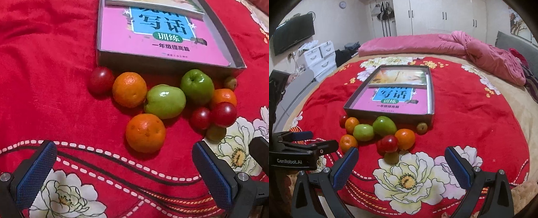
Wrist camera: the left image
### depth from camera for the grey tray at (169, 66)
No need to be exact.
19cm

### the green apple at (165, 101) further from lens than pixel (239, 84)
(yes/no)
no

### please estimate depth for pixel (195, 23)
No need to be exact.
27cm

